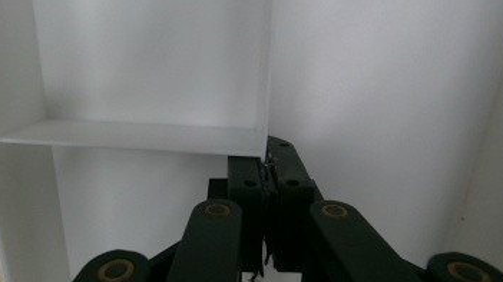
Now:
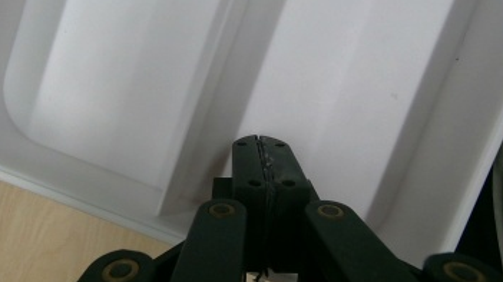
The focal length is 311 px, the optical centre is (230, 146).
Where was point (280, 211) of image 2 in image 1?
moved
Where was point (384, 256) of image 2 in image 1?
on the gripper
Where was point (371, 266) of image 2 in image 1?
on the gripper
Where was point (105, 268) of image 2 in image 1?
on the gripper
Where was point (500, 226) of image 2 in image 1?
out of view
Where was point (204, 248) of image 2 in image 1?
on the gripper
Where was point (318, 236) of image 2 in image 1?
on the gripper
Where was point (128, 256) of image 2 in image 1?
on the gripper
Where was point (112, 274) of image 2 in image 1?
on the gripper
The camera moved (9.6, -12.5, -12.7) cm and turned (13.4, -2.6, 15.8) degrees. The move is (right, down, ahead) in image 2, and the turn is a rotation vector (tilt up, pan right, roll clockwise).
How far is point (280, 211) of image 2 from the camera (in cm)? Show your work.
In image 1: it moved, so can't triangulate
Depth ≈ 8.1 cm
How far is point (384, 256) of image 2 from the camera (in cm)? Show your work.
In image 1: it moves with the camera, so can't triangulate
Depth ≈ 5.9 cm
